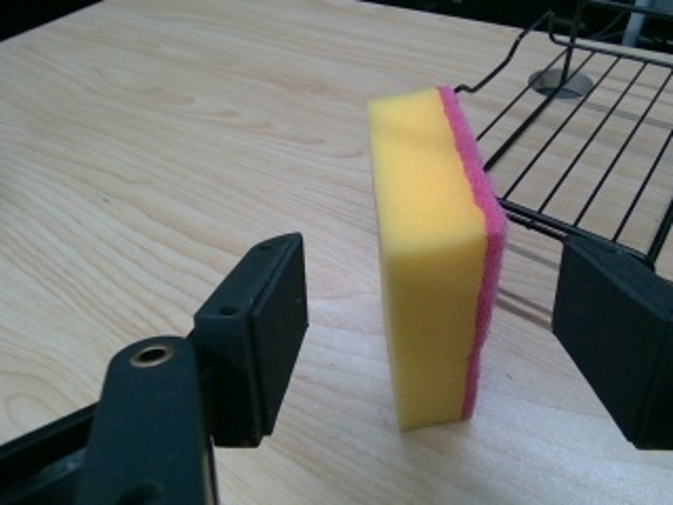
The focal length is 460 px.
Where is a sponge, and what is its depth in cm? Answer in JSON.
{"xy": [440, 215], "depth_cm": 10.9}
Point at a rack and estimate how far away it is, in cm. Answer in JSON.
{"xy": [598, 139], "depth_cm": 30.8}
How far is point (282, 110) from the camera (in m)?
0.356
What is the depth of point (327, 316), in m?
0.224
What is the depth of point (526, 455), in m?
0.175
